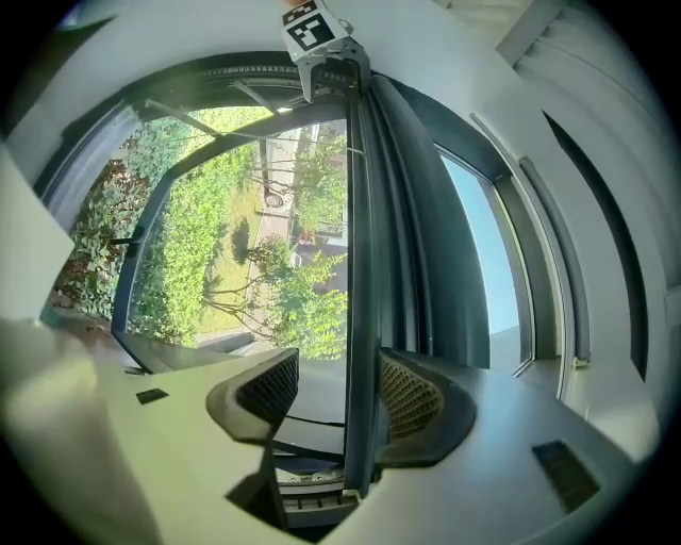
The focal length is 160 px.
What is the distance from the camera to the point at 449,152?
0.442m

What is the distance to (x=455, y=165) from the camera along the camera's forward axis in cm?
47.6

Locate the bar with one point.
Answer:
(362,245)
